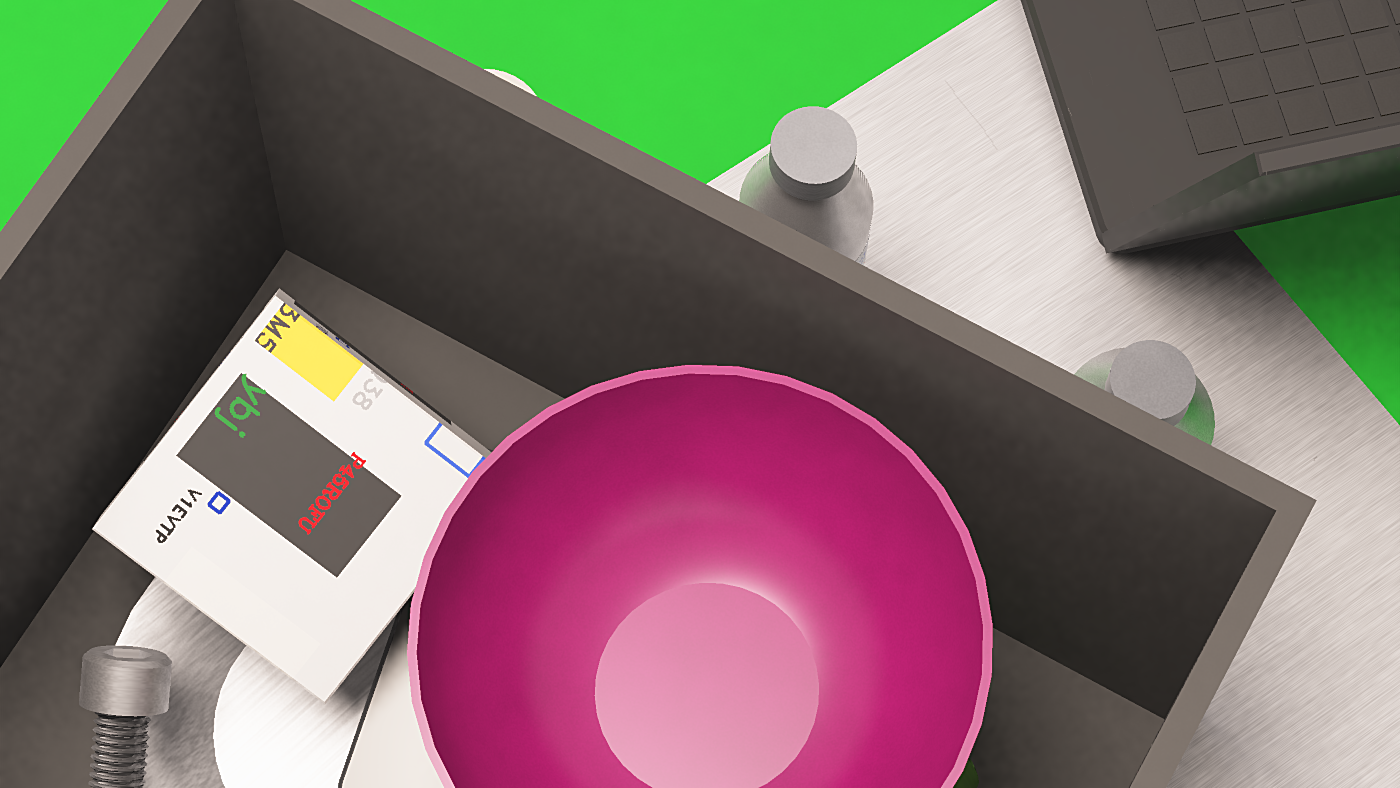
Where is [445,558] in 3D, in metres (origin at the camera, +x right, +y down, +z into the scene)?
(-0.081, 0.052, 1.037)

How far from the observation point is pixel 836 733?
106.6 centimetres

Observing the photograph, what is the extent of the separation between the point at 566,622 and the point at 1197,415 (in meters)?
0.241

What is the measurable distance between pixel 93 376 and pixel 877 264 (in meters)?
0.315

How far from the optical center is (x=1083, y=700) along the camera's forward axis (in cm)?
120.3

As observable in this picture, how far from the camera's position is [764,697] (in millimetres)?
1074

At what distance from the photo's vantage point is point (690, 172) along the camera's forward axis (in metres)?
1.287

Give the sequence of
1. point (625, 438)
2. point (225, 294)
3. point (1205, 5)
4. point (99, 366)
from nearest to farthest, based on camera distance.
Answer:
point (625, 438) < point (99, 366) < point (225, 294) < point (1205, 5)

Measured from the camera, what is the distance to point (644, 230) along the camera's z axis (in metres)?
1.071

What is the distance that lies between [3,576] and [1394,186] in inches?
21.33

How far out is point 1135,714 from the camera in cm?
120.2

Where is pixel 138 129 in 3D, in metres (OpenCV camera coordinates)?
(-0.184, -0.086, 1.065)

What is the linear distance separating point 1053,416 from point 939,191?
273 millimetres

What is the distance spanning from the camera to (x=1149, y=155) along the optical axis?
1282mm

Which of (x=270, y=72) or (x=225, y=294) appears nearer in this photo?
(x=270, y=72)

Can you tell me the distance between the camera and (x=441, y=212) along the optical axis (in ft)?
3.773

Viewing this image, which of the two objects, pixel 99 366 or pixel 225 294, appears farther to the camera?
pixel 225 294
